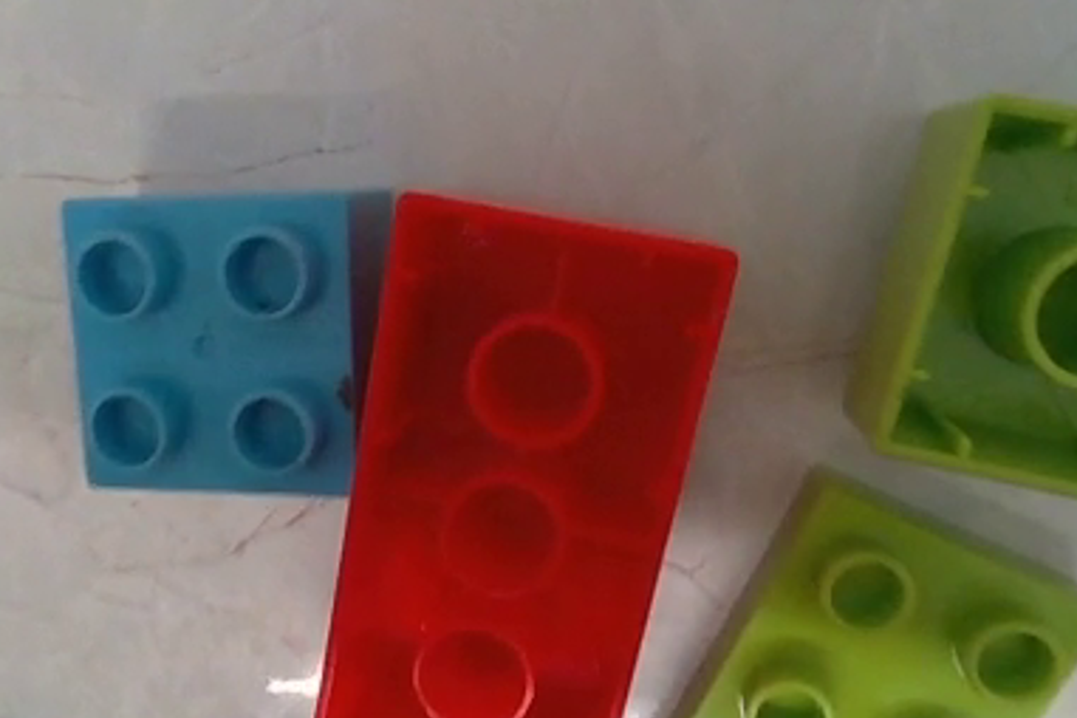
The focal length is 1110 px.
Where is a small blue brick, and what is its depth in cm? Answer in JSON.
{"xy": [210, 337], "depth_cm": 11.7}
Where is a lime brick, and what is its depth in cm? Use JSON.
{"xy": [840, 713], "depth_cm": 12.1}
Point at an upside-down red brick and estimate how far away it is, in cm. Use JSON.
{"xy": [521, 515], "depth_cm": 11.3}
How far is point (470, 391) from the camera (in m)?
0.11
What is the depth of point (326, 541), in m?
0.14
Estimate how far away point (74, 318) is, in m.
0.12
